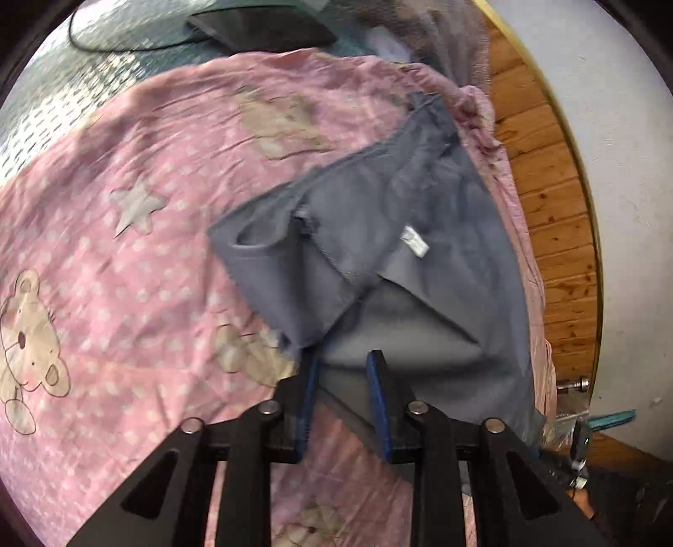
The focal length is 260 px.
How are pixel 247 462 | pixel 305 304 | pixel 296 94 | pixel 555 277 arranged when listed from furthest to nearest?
pixel 555 277, pixel 296 94, pixel 305 304, pixel 247 462

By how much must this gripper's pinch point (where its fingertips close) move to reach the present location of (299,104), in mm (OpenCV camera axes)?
(-24, -151, 1)

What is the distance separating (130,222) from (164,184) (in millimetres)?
21

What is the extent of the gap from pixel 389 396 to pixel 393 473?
96mm

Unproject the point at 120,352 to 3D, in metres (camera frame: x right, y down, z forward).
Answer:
(-0.074, 0.022, 0.063)

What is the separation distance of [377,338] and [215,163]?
0.112 m

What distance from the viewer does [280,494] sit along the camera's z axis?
0.088 meters

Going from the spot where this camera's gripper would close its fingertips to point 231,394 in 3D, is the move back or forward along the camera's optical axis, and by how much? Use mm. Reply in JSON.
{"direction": "back", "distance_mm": 43}

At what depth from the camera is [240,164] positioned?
4.11 inches

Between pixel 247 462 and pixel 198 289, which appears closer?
pixel 247 462

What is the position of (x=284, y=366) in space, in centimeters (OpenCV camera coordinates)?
(-2.2, 3.3, 10.5)

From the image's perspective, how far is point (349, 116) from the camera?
0.523 feet

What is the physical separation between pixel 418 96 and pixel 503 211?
0.295 m

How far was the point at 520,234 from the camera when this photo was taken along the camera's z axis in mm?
481

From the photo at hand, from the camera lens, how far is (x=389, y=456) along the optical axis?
62 mm

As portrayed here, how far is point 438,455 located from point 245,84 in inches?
7.36

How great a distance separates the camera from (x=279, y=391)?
84 mm

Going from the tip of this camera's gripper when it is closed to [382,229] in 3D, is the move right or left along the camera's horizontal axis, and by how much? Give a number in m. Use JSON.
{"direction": "right", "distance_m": 0.025}

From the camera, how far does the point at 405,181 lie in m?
0.167

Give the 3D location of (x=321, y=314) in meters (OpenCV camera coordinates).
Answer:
(-0.007, 0.011, 0.112)

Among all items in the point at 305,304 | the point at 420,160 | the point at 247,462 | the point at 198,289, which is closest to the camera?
the point at 247,462

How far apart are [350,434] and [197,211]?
0.126 meters

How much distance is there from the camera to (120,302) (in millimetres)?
66

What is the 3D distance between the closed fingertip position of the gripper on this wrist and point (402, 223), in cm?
8.6

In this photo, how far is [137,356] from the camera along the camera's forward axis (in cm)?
6.8

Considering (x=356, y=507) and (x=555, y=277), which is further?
(x=555, y=277)
